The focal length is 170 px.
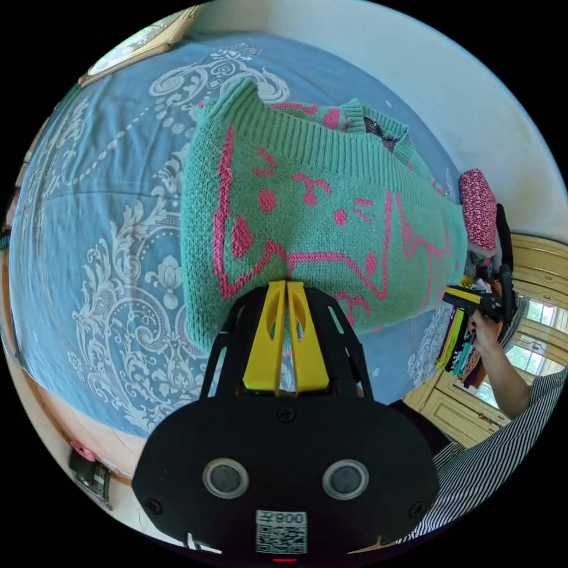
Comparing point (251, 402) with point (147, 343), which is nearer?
point (251, 402)

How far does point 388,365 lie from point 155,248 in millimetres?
586

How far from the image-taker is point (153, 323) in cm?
19.8

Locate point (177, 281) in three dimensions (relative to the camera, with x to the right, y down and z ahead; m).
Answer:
(-0.152, -0.010, 0.204)

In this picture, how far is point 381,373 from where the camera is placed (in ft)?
1.264

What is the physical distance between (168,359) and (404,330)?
53.0 centimetres

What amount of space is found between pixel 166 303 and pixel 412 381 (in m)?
0.846

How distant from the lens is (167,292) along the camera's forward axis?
0.659ft

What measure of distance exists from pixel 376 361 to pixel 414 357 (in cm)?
27.5

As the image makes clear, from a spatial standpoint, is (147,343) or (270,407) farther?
(147,343)

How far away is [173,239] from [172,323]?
0.121m

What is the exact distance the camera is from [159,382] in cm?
21.0

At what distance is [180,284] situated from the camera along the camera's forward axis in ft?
0.688

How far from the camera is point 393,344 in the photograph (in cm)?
36.1

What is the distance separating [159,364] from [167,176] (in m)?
0.290

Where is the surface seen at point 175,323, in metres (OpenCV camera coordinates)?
(-0.163, 0.052, 0.211)

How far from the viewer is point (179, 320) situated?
0.698 ft

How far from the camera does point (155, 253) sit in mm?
185

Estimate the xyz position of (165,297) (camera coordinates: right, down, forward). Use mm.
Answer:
(-171, 12, 201)

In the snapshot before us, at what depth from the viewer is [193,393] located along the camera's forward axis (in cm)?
23.4
